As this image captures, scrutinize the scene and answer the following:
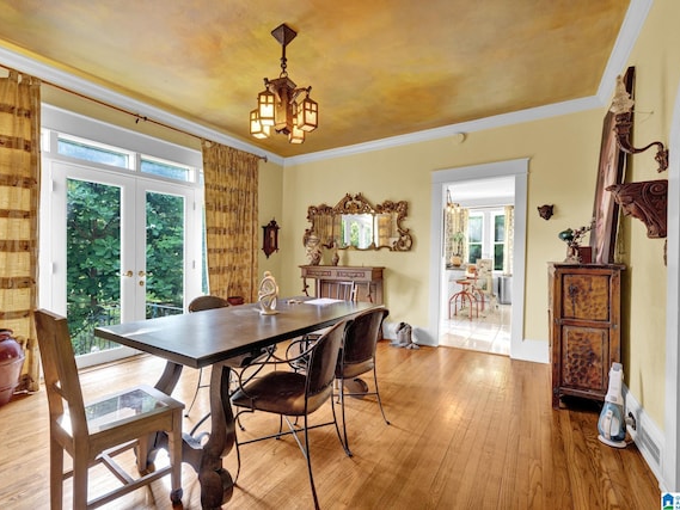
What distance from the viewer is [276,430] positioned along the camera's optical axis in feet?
7.62

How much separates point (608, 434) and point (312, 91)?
356 cm

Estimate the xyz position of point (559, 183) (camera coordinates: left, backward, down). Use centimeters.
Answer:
(-235, -383, -77)

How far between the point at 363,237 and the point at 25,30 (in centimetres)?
400

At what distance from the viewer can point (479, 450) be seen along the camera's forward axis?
2.14 metres

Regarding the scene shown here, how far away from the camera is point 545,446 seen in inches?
87.0

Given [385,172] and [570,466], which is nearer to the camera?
[570,466]

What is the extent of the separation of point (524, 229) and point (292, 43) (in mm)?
3080

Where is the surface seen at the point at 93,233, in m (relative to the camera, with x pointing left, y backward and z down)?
(2.50, -3.39, -0.22)

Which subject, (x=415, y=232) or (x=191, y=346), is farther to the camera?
(x=415, y=232)

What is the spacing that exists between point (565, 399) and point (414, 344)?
6.04ft

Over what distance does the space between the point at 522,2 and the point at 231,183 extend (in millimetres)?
3616

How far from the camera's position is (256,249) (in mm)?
5012

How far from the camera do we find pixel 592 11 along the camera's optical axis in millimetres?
2343

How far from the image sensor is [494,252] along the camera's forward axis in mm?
8807

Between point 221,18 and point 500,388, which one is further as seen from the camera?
point 500,388

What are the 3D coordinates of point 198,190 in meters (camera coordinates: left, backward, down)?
(1.85, -4.43, -0.84)

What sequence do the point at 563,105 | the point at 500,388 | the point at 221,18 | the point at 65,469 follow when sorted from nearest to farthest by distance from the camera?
the point at 65,469, the point at 221,18, the point at 500,388, the point at 563,105

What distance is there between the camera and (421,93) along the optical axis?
3.49 m

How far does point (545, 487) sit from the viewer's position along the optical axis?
1.81m

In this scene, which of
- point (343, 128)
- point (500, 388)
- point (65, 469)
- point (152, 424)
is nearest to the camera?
point (152, 424)

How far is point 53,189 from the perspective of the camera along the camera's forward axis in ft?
10.1

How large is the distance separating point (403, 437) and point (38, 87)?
398cm
